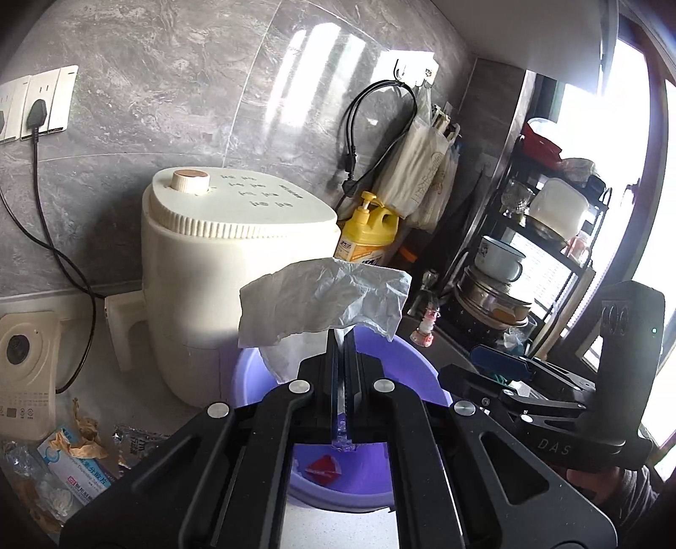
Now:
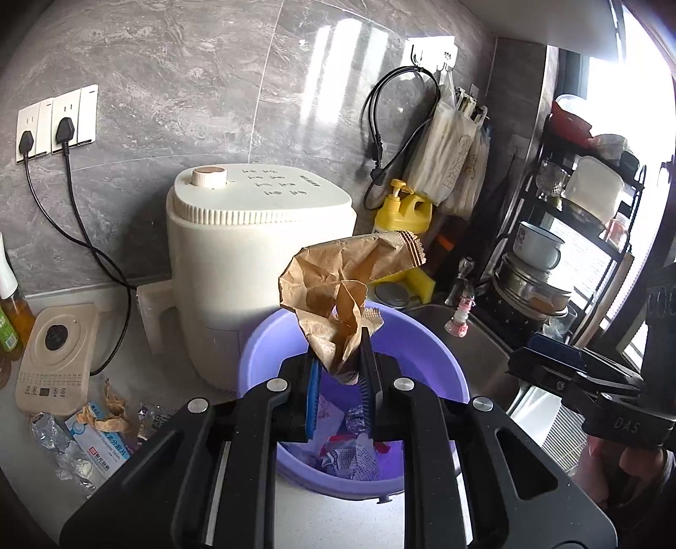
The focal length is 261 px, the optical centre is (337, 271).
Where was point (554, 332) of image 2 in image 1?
[514, 341]
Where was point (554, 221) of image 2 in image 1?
[516, 235]
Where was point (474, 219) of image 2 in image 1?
[438, 232]
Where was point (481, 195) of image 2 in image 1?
[446, 209]
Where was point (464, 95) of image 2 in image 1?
[439, 112]
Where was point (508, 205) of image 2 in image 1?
[471, 219]
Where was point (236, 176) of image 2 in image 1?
[217, 182]
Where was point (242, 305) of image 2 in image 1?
[224, 323]
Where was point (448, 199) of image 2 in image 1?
[414, 213]
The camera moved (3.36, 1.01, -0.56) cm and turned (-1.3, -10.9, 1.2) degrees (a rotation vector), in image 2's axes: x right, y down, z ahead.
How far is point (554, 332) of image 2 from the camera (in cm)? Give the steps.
Same point in image 1: (514, 341)
Lens distortion: too large to triangulate
Depth by eye ≈ 47.1 cm
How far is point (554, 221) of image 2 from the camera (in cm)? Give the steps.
Same point in image 1: (516, 235)
Lens distortion: too large to triangulate
Depth by eye ≈ 57.3 cm
